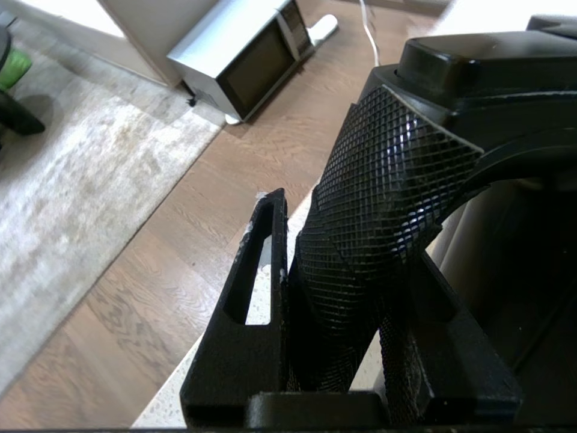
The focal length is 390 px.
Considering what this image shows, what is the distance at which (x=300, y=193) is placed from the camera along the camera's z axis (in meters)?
1.454

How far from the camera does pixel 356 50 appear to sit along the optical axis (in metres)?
1.716

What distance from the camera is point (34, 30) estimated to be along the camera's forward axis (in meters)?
3.047

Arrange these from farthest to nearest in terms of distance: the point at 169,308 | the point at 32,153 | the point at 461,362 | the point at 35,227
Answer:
the point at 32,153
the point at 35,227
the point at 169,308
the point at 461,362

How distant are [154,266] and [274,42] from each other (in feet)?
3.417

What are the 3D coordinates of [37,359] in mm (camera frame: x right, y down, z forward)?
(-1004, 572, 1537)

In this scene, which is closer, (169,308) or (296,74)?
(169,308)

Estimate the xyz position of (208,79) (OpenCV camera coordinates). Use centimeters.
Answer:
(-32.2, -54.9, 156.2)

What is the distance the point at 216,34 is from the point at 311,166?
2.272ft

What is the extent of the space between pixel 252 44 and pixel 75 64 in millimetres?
1688

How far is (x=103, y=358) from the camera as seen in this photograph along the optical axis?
142.8 cm

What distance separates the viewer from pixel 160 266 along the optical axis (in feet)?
5.045

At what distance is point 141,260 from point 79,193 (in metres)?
0.646

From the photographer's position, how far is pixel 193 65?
1580mm

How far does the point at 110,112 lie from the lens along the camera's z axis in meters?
2.190

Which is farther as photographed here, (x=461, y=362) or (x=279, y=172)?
(x=279, y=172)

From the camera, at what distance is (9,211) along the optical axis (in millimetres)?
2078

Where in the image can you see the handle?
[387,180]
